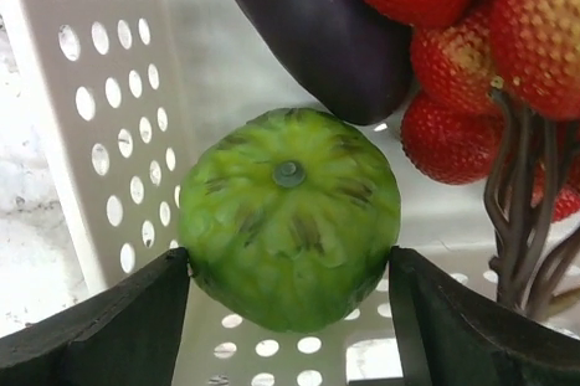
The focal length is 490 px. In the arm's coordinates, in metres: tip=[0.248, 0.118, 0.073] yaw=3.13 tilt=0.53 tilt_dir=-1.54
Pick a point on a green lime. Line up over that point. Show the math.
Green lime: pixel (290, 216)
Where the gripper would land: (292, 260)
Error right in the image ≈ 0.001 m
Error up in the image ≈ 0.019 m
Image right, in the arm's axes = (cos(yaw), sin(yaw)) = (cos(3.13), sin(3.13)) = (-1.000, 0.012)
Image up, in the arm's axes = (-sin(yaw), cos(yaw)) = (-0.012, -1.000)
Move = error right · image right + error up · image up = 0.001 · (-1.000, 0.012) + 0.019 · (-0.012, -1.000) = (-0.001, -0.019) m
New position = tip + move = (0.248, 0.118) + (-0.001, -0.019) = (0.247, 0.099) m
Distance to move = √((-0.001)² + (-0.019)²) = 0.019 m
Already lined up (within 0.02 m)? 0.019 < 0.02, so yes
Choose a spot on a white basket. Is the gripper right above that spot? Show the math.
White basket: pixel (71, 83)
Where the gripper would land: (292, 260)
Error right in the image ≈ -0.051 m
Error up in the image ≈ 0.055 m
Image right, in the arm's axes = (cos(yaw), sin(yaw)) = (cos(3.13), sin(3.13)) = (-1.000, 0.012)
Image up, in the arm's axes = (-sin(yaw), cos(yaw)) = (-0.012, -1.000)
Move = error right · image right + error up · image up = -0.051 · (-1.000, 0.012) + 0.055 · (-0.012, -1.000) = (0.050, -0.056) m
New position = tip + move = (0.248, 0.118) + (0.050, -0.056) = (0.298, 0.062) m
Distance to move = √(0.050² + (-0.056)²) = 0.075 m
Lined up (within 0.02 m)? 0.075 ≥ 0.02, so no
